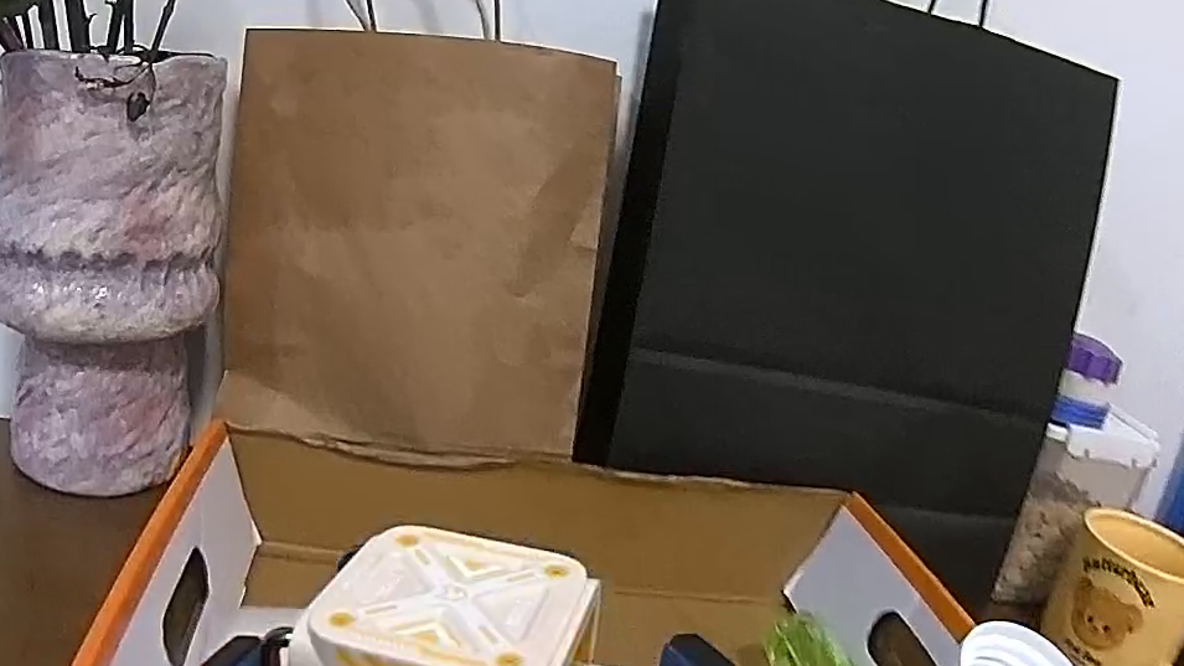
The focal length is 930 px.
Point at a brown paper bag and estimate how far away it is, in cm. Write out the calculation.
Location: (415, 187)
Opposite edges: (236, 144), (603, 188)
Size in the image = sqrt((603 - 236)^2 + (188 - 144)^2) = 370 px
Physical size: about 20.3 cm
Depth = focal length * physical size / size in the image = 930 * 20.3 / 370 = 51.0 cm
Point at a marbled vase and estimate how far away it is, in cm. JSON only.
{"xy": [106, 210], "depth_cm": 41.9}
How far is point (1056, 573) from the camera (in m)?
0.496
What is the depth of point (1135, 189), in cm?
51.5
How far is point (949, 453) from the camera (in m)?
0.460
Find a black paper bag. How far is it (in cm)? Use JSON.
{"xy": [857, 210], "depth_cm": 42.4}
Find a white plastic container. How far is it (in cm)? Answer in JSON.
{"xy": [437, 662], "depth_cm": 12.7}
